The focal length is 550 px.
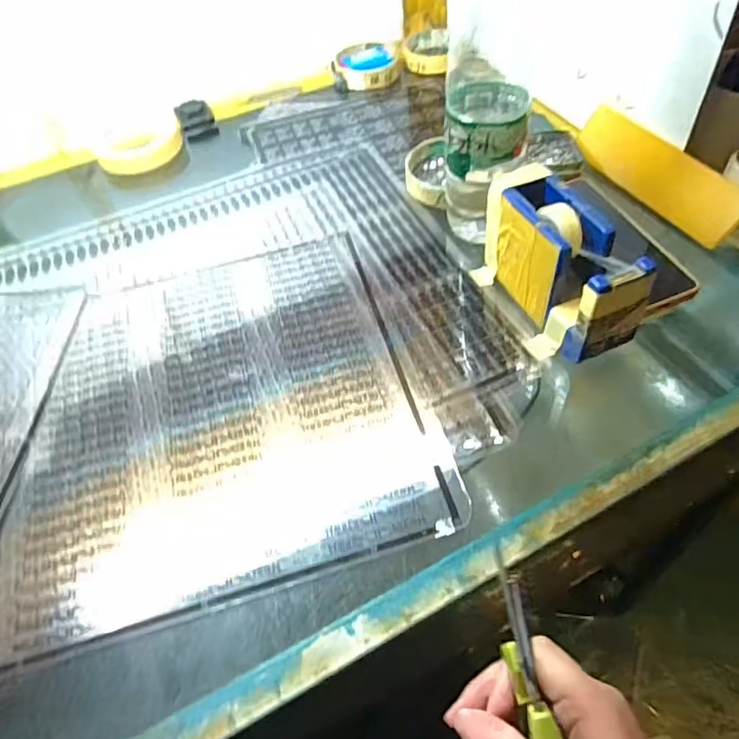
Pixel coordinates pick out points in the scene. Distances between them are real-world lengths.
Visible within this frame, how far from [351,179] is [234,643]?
1.415ft

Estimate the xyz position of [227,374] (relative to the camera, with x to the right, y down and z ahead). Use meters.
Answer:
(-0.104, 0.004, 0.415)

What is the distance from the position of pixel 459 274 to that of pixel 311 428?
0.185 meters

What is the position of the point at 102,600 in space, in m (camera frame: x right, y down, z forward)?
(-0.151, 0.132, 0.322)

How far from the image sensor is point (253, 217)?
0.536 m

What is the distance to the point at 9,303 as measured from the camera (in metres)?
0.495

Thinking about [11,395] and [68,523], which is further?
[11,395]

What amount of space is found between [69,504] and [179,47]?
762mm

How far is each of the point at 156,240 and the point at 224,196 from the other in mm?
83

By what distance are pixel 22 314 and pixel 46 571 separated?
245 millimetres

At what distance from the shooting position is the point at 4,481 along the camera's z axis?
378mm

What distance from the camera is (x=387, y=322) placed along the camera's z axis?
43.0 cm

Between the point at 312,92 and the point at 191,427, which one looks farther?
the point at 312,92

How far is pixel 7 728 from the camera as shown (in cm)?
28.8

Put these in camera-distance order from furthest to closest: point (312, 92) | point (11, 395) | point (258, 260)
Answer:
point (312, 92)
point (258, 260)
point (11, 395)

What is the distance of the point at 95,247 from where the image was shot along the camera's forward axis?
1.763 ft

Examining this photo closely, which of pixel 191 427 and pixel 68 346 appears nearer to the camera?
pixel 191 427

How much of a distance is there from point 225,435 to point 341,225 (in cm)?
23.5

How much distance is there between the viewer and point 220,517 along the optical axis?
34.5 centimetres

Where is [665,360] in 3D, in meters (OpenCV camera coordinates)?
(0.328, -0.010, 0.580)

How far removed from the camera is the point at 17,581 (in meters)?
0.334

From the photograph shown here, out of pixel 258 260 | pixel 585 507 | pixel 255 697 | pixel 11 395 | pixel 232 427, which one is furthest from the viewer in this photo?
pixel 258 260

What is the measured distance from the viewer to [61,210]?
677 millimetres
